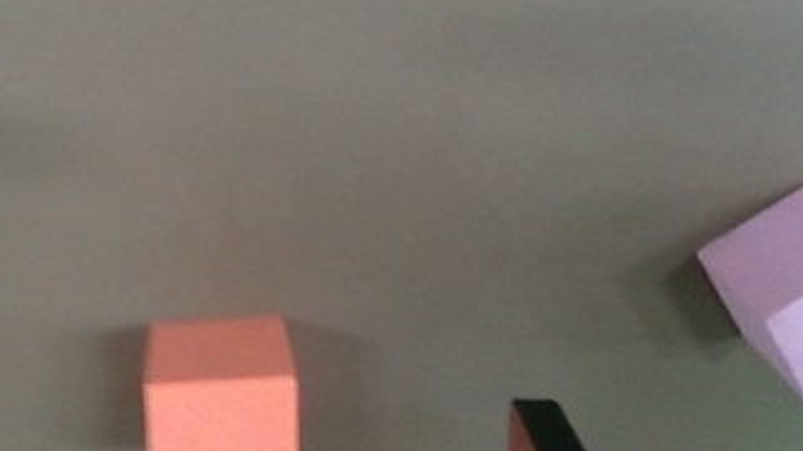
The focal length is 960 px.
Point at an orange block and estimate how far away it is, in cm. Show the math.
Position in the image: (221, 420)
Opposite edges: (145, 423), (299, 415)
Apparent size = sqrt((299 - 145)^2 + (423 - 415)^2) = 154 px
Real size ≈ 6.1 cm
Depth = focal length * real size / apparent size = 960 * 6.1 / 154 = 38.0 cm
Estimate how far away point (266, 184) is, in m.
0.419
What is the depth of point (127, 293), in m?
0.431
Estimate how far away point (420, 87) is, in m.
0.411
